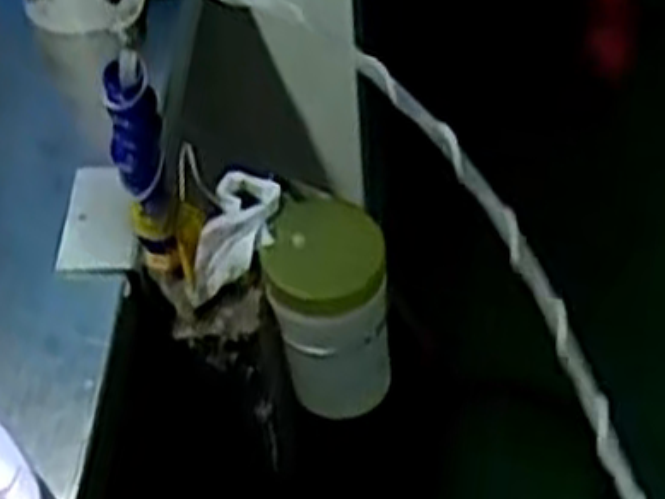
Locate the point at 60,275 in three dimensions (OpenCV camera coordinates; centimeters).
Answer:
(-15.3, 1.5, 73.0)

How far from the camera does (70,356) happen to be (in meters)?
0.702

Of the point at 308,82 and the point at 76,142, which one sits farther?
the point at 308,82

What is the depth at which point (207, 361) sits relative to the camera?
2.603ft

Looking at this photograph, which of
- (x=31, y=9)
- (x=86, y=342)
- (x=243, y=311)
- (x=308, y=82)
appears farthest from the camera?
(x=308, y=82)

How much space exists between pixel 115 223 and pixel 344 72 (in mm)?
389

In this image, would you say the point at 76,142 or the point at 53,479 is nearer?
the point at 53,479

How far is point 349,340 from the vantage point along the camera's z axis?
2.612ft

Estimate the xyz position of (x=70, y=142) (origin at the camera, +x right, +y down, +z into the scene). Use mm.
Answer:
(-163, -66, 809)

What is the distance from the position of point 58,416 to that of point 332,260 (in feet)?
0.632

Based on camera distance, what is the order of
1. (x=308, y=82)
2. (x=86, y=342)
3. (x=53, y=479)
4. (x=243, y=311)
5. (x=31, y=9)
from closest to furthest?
(x=53, y=479), (x=86, y=342), (x=243, y=311), (x=31, y=9), (x=308, y=82)

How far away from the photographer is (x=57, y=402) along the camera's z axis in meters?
0.683

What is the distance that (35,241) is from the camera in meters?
0.743

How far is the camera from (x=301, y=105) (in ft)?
3.782

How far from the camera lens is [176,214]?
2.330 feet

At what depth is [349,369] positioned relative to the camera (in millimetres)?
822

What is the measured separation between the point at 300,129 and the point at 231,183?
1.145ft

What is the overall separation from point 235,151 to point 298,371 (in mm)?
335

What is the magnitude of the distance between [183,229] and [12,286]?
3.87 inches

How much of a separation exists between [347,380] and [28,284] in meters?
0.225

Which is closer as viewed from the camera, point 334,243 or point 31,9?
point 334,243

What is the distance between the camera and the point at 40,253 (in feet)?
2.423

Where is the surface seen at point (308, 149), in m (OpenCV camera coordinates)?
(-0.022, -0.090, 1.167)
